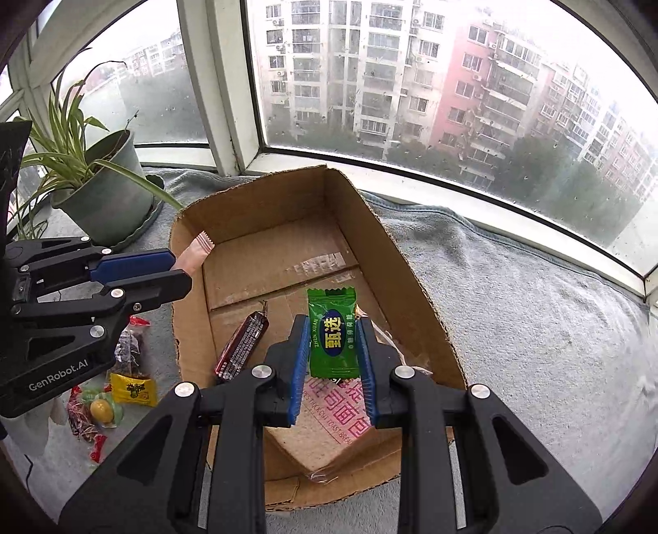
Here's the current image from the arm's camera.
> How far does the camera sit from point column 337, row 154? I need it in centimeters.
about 31.4 cm
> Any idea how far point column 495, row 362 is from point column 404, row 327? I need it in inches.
about 4.4 in
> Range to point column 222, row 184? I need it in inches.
about 12.2 in
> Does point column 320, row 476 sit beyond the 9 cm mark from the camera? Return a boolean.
true
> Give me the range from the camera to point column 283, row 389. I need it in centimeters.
about 7.4 cm
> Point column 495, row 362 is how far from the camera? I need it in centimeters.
about 19.5 cm
